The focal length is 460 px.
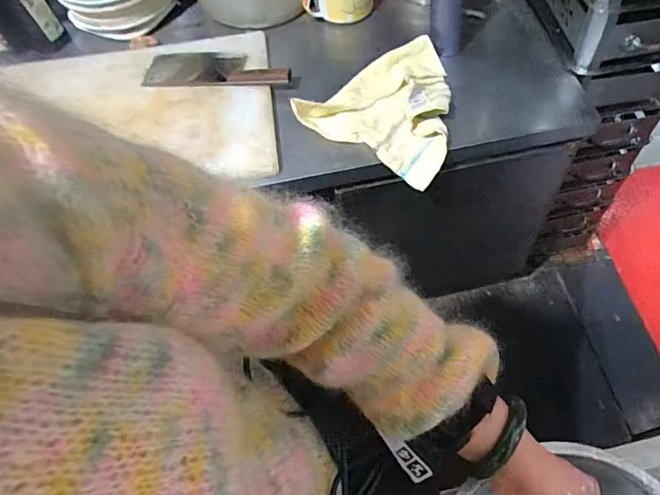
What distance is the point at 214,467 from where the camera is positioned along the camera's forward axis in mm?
232

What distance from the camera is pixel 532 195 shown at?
958 millimetres

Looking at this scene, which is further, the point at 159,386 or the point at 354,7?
the point at 354,7

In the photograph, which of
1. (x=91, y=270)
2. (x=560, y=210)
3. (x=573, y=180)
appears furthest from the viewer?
(x=560, y=210)

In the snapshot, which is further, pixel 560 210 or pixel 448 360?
pixel 560 210

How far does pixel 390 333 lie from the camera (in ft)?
1.10

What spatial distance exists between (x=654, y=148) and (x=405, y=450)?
204.1 centimetres

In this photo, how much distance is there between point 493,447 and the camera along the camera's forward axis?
355 mm

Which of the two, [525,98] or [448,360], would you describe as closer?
[448,360]

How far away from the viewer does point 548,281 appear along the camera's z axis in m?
1.44

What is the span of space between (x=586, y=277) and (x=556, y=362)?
1.006 feet

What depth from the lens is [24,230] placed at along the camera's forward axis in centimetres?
18.1

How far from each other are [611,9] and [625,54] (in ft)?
0.36

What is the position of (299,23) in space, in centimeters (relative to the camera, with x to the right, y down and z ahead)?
(-5.9, -50.9, 104.6)

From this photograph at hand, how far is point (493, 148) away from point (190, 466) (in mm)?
739

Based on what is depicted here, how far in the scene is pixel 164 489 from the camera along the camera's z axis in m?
0.21

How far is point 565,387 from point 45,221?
158.9 centimetres

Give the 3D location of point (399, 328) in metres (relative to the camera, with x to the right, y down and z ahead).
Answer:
(0.055, 0.061, 0.341)

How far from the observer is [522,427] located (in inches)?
14.10

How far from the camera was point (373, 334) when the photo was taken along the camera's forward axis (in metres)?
0.33

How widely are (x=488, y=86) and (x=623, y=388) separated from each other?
3.626ft

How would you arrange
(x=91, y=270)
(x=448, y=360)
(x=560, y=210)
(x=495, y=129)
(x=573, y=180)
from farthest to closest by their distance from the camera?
(x=560, y=210) → (x=573, y=180) → (x=495, y=129) → (x=448, y=360) → (x=91, y=270)

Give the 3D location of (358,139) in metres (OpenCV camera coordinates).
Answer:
(0.060, -0.197, 0.828)
